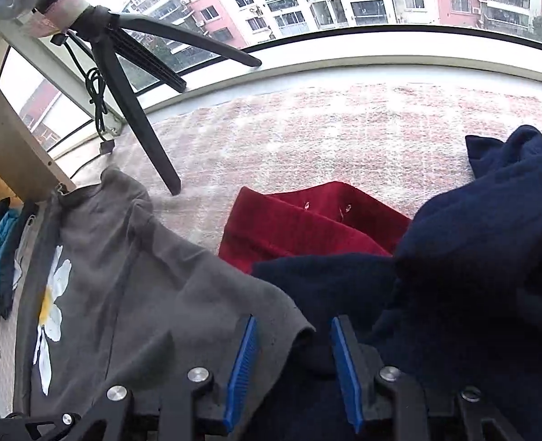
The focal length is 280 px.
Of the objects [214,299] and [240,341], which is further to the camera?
[214,299]

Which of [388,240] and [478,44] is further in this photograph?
[478,44]

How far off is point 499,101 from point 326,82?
176 mm

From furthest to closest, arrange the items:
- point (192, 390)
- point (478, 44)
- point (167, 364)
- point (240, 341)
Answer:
point (478, 44) > point (167, 364) > point (240, 341) > point (192, 390)

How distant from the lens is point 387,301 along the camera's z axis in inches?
4.54

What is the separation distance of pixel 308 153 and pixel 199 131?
163 millimetres

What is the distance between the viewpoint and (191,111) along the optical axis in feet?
1.19

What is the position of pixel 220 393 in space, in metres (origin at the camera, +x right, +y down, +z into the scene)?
(-0.015, 0.046, 0.063)

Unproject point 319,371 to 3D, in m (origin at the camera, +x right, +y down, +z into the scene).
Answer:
(0.020, 0.066, 0.108)

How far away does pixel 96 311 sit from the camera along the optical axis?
19.7cm

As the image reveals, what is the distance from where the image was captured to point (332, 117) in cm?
23.5

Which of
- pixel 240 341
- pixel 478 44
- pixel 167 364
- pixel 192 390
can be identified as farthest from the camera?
pixel 478 44

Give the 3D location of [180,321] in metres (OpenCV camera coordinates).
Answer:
(-0.057, 0.061, 0.158)

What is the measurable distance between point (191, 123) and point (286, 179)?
195 millimetres

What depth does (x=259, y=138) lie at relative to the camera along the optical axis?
0.26 m

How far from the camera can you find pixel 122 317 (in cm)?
18.5

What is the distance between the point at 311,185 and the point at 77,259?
0.843 feet

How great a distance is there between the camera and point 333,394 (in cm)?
9.8

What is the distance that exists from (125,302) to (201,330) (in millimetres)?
89

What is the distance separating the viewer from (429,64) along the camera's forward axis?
0.718ft

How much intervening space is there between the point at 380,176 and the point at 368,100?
3.59 inches

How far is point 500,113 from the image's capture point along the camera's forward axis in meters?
0.16

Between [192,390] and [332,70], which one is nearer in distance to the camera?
[192,390]
